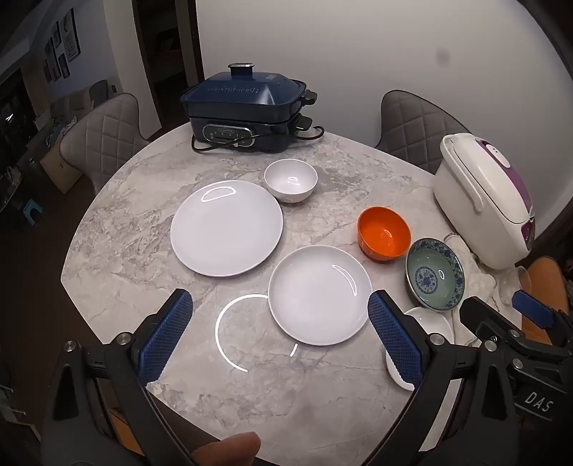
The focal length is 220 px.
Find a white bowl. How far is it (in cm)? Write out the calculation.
Position in the image: (291, 180)
Edges: (264, 180), (317, 180)
Apparent size = 317 - 264 = 53 px
Physical size ~ 10.9 cm
Distance from the camera = focal length * physical size / apparent size = 220 * 10.9 / 53 = 45.2 cm
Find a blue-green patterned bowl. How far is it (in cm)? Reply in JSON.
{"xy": [434, 272], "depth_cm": 36.5}
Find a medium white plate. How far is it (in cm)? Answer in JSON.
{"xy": [319, 288], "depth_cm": 36.4}
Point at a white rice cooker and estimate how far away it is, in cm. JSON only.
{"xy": [466, 181], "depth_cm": 32.5}
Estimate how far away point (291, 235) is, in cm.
42.5
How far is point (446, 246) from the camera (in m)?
0.35
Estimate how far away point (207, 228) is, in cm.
42.9
